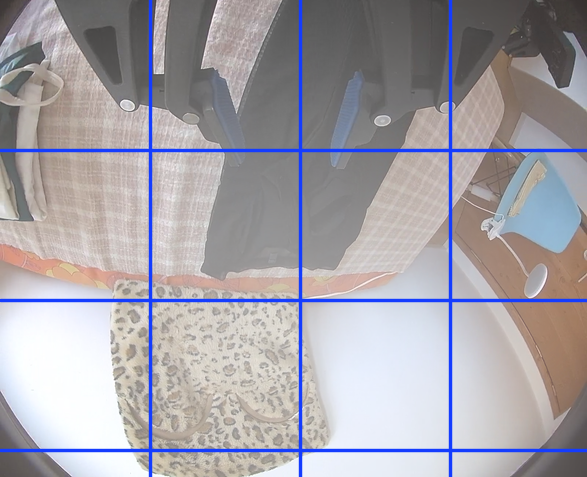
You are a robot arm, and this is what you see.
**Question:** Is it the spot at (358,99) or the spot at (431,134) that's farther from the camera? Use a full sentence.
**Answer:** Of the spot at (358,99) and the spot at (431,134), the one farther from the camera is the spot at (431,134).

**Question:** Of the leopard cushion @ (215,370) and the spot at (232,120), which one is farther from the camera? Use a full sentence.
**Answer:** Measured from the camera, the farther of the spot at (232,120) and the leopard cushion @ (215,370) is the leopard cushion @ (215,370).

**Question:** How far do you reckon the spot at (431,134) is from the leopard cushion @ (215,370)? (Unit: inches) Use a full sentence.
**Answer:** A straight line from the spot at (431,134) to the leopard cushion @ (215,370) would be 20.5 inches long.

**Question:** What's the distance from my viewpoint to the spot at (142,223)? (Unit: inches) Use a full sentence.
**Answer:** By my estimate, the spot at (142,223) is 9.6 inches from the camera.

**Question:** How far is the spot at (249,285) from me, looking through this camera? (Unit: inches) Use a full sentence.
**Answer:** The distance between the camera and the spot at (249,285) comes out to 15.8 inches.

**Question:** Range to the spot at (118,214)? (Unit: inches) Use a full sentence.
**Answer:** Along the camera's viewing axis, the spot at (118,214) is 8.7 inches out.

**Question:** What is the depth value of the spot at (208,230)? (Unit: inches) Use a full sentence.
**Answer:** The distance between the camera and the spot at (208,230) comes out to 11.0 inches.

